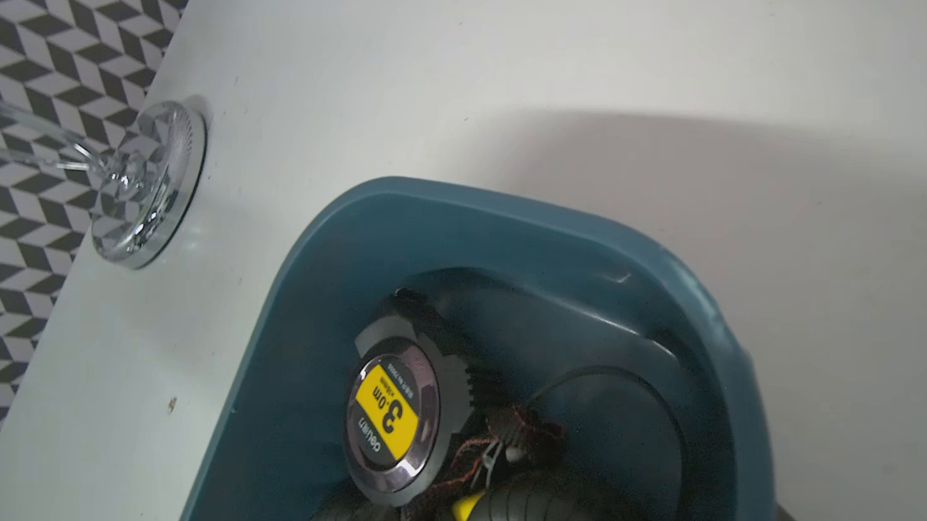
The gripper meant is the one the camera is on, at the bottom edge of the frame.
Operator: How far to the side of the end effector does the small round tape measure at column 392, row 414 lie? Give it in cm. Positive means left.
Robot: +4.5
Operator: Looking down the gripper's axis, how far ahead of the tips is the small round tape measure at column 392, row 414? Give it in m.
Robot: 0.041
